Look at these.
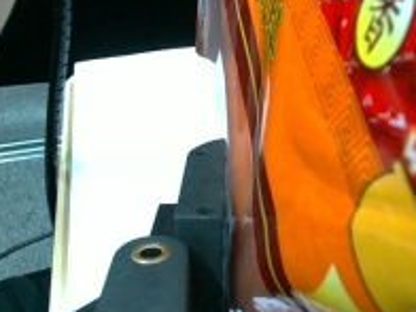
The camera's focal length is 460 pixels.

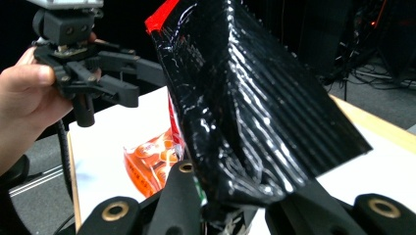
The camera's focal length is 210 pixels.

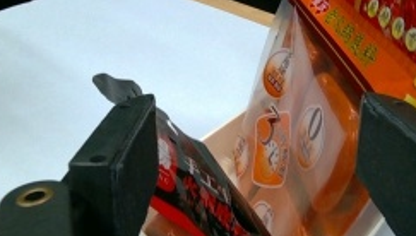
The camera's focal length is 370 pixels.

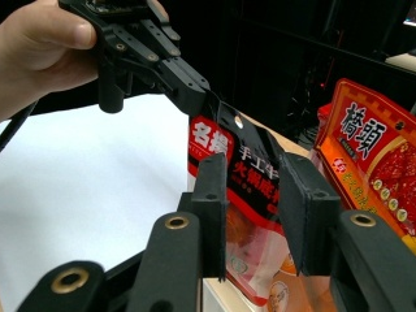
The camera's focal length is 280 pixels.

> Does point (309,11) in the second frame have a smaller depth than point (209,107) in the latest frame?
no
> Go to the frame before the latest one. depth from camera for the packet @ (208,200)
15.2 cm
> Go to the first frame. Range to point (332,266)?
5.8 cm
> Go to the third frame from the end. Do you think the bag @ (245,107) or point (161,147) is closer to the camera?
the bag @ (245,107)
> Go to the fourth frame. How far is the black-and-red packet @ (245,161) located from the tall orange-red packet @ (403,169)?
11.5 cm
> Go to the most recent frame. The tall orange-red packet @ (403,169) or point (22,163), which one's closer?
the tall orange-red packet @ (403,169)
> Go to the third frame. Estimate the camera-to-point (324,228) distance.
18.8 cm
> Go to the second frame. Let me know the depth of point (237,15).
6.9 cm
